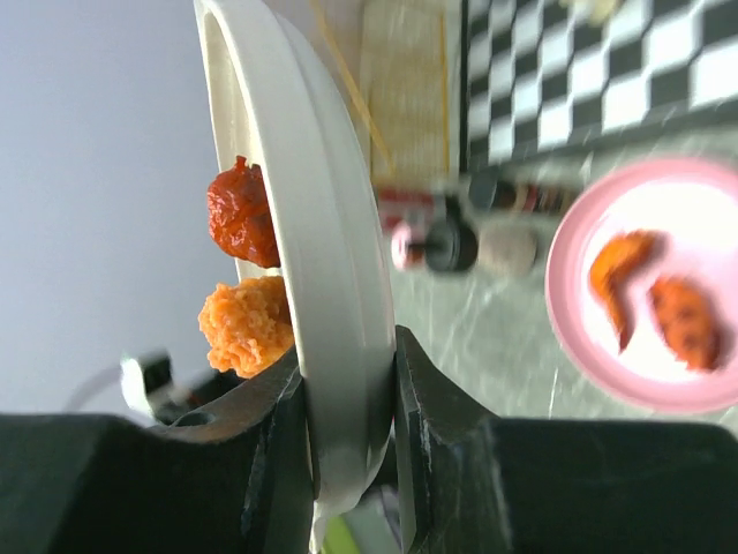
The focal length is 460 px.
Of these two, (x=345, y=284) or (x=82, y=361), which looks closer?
(x=345, y=284)

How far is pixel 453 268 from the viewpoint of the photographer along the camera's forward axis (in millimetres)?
444

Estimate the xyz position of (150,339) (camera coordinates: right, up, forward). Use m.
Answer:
(-0.389, -0.111, 0.768)

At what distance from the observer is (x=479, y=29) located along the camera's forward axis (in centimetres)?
52.6

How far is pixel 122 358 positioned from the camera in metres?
0.754

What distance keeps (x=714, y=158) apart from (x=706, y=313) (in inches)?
4.57

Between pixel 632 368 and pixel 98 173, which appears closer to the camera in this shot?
pixel 632 368

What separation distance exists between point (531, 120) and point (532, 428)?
1.587ft

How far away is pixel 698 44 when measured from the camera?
0.329 metres

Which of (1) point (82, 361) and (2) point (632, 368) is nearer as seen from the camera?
(2) point (632, 368)

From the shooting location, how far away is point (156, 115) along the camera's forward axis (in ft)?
2.341

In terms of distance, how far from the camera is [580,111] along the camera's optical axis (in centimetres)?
41.2

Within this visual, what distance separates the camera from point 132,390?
0.458m

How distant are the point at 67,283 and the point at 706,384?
0.816 m

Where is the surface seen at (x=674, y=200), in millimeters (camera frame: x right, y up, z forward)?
(235, 60, 357)

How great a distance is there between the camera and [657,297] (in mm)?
355

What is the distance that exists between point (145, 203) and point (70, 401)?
0.342m
